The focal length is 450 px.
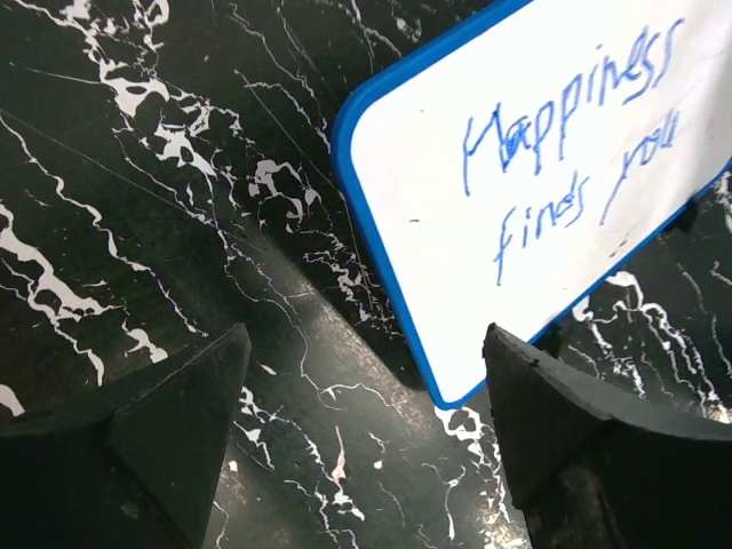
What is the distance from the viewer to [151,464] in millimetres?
83

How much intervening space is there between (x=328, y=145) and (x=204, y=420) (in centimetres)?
20.6

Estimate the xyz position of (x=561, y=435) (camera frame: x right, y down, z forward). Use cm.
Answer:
(3.9, 3.1, 8.8)

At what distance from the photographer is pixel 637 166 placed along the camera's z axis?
0.842 feet

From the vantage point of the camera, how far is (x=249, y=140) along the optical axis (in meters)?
0.263

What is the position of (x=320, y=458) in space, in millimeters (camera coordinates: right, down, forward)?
(-29, 111, 276)

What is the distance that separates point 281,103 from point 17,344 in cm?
19.5

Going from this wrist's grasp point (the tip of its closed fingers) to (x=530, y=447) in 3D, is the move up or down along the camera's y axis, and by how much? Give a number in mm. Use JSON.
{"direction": "down", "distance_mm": 20}

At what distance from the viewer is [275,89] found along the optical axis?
0.268 meters

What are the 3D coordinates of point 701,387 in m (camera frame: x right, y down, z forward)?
(0.282, 0.092, 0.372)

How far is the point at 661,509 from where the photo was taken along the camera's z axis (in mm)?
59

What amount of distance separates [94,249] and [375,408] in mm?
189

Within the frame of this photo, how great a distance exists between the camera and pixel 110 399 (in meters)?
0.081

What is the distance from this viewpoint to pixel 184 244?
0.253m

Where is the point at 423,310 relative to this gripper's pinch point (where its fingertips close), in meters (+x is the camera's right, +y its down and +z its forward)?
(0.028, -0.004, 0.059)

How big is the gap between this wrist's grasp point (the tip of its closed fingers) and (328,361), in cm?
13.4

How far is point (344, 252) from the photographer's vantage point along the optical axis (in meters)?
0.281

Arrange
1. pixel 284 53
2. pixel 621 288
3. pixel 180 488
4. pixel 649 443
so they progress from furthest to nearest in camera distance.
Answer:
pixel 621 288 > pixel 284 53 > pixel 180 488 > pixel 649 443

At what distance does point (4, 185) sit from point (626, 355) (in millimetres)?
423

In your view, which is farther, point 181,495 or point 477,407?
point 477,407

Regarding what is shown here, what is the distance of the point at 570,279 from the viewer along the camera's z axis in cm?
28.0

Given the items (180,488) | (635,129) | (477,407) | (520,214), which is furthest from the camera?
(477,407)

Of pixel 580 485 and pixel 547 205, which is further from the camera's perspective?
pixel 547 205

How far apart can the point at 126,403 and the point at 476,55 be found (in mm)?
146

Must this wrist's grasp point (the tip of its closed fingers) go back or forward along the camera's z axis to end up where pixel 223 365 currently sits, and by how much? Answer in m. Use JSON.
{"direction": "back", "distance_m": 0.027}

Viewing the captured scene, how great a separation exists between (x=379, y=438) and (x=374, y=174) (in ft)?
0.634

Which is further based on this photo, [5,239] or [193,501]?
[5,239]
